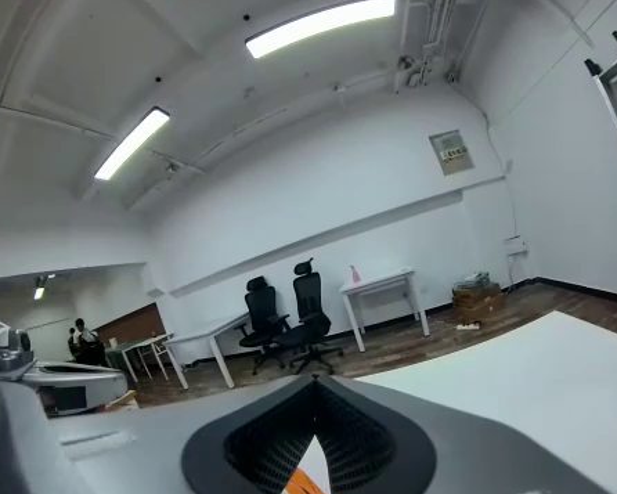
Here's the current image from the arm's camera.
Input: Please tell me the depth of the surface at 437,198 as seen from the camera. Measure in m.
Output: I'd say 2.027 m.
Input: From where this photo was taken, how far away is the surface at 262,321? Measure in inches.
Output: 97.1 in, roughly.
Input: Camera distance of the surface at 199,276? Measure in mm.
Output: Depth: 2843 mm.
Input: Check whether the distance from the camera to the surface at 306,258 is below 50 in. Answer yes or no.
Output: No.
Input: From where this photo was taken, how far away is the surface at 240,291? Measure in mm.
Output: 2734 mm from the camera.
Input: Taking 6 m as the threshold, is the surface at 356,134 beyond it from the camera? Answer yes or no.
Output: No.
